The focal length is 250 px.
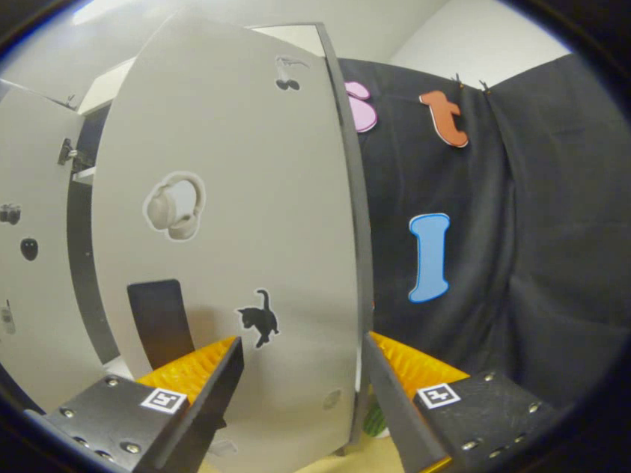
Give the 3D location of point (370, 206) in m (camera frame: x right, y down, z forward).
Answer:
(0.159, -0.095, 0.665)

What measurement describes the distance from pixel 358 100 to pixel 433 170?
0.354 m

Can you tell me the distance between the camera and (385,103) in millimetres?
670

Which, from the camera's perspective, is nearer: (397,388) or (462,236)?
(397,388)

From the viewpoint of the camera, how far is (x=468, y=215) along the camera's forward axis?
711mm

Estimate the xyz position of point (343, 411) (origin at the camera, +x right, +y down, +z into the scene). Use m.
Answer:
(0.051, 0.307, 0.278)

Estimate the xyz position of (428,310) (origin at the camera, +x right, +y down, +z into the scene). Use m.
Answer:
(0.384, 0.280, 0.707)

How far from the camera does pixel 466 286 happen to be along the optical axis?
0.716 m

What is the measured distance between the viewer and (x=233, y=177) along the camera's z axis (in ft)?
0.607

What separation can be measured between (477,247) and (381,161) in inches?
19.12

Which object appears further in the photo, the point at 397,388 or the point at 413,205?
the point at 413,205

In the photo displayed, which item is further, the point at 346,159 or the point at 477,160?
the point at 477,160

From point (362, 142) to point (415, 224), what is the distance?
320 mm

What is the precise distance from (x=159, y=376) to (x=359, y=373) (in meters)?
0.294

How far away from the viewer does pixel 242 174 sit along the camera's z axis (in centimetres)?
19.1

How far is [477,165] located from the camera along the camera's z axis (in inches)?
28.14

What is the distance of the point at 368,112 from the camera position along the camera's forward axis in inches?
25.93

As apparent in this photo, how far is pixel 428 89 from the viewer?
70.1 cm

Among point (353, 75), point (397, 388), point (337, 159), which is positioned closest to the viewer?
point (397, 388)

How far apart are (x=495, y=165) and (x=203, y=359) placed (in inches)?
41.98

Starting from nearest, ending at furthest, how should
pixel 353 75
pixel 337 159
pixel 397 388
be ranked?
pixel 397 388 → pixel 337 159 → pixel 353 75

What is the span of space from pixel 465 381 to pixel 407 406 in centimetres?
2.8

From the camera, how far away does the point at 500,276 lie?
2.370 feet
